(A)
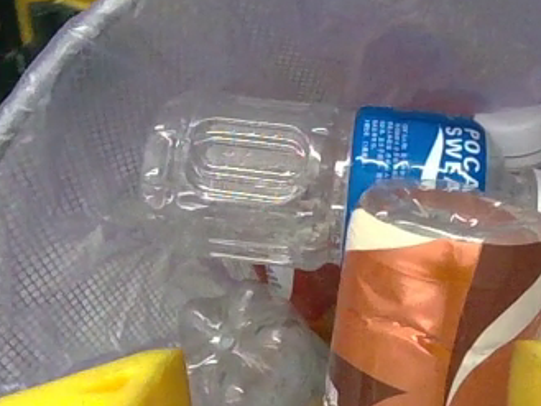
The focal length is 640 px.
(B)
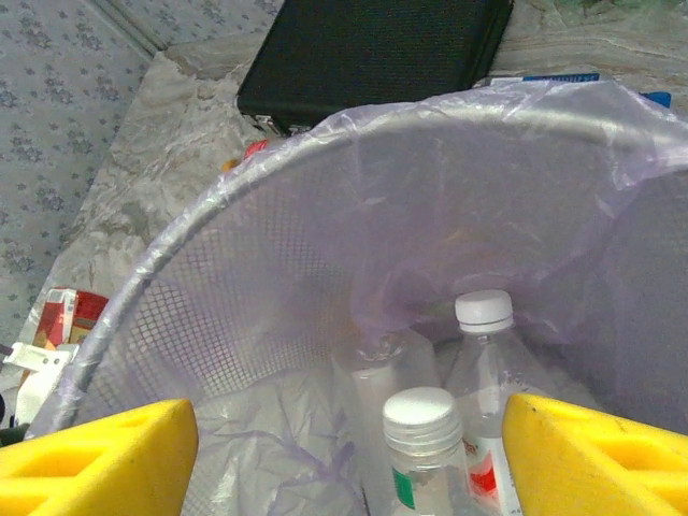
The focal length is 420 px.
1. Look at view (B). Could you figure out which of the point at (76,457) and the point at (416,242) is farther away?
point at (416,242)
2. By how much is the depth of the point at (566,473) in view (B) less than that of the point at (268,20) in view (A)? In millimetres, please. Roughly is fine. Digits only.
152
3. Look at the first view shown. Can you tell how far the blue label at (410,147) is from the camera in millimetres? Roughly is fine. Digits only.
219
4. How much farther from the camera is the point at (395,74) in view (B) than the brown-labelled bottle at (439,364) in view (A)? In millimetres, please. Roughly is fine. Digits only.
274
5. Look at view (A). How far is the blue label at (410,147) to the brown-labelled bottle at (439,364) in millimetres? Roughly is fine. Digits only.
82
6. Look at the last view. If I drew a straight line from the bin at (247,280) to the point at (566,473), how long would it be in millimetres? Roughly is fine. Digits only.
151
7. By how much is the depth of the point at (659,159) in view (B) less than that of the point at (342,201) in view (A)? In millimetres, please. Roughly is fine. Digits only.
124
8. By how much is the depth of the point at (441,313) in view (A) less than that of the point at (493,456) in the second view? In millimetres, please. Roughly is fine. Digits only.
75
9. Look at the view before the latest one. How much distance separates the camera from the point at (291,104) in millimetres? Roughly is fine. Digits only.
242
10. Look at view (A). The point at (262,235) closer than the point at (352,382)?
Nope.
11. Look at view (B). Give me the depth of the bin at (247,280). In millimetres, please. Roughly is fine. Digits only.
193
